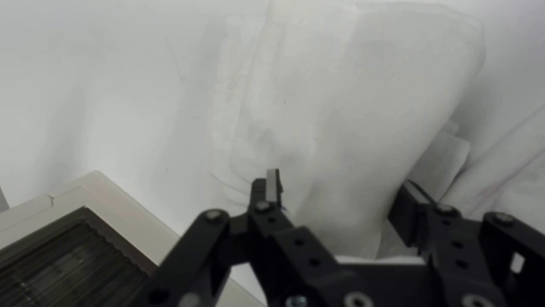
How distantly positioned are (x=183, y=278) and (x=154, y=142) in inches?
10.61

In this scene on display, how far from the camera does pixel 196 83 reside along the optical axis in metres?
0.29

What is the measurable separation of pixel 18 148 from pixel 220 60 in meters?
0.35

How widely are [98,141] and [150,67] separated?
121 mm

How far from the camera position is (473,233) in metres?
0.11

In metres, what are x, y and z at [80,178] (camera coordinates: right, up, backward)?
(-0.218, -0.027, -0.354)

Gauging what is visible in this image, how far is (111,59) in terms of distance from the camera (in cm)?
32.0

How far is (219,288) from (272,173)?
62mm

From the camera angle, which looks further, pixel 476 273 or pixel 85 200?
pixel 85 200

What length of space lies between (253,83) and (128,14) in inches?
6.52

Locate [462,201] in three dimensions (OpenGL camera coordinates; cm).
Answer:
(13.2, -3.3, -21.9)

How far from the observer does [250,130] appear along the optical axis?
9.25 inches

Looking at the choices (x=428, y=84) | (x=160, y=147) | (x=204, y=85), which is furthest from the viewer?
(x=160, y=147)

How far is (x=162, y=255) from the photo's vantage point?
12.96 inches

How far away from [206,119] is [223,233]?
0.21 metres

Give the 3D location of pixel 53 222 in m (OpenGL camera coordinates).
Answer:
(-0.213, -0.066, -0.302)

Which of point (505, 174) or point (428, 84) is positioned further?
point (505, 174)

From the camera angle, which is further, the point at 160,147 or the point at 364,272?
the point at 160,147

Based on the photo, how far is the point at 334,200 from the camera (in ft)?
0.54

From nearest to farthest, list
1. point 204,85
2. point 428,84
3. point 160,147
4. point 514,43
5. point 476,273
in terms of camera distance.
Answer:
point 476,273
point 428,84
point 514,43
point 204,85
point 160,147

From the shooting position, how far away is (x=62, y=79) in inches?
13.89

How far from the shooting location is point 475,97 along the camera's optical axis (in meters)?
0.21

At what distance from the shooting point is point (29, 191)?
436 millimetres
